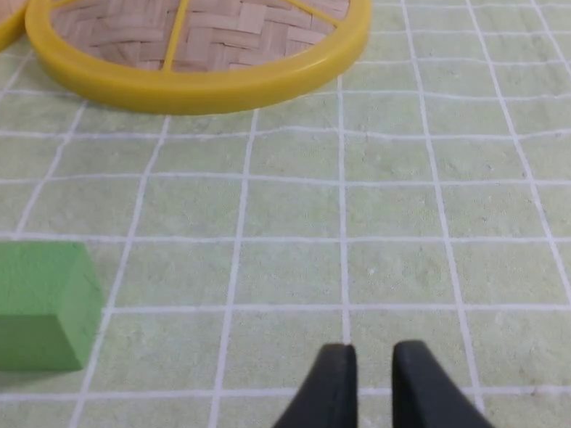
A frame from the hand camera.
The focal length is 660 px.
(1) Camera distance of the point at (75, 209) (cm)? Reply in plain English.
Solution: Looking through the camera, the point at (75, 209) is about 32.2 centimetres away.
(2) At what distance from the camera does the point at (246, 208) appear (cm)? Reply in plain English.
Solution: The distance from the camera to the point at (246, 208) is 31.9 centimetres.
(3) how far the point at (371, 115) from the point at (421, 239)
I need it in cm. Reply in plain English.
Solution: The distance separating the point at (371, 115) and the point at (421, 239) is roughly 10.0 centimetres.
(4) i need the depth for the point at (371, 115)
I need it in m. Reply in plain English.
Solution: From where the picture was taken, the point at (371, 115) is about 0.372 metres away.
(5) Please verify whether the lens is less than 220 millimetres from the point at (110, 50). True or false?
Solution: False
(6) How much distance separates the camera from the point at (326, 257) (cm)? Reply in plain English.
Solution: Seen from the camera, the point at (326, 257) lies at a depth of 29.4 centimetres.
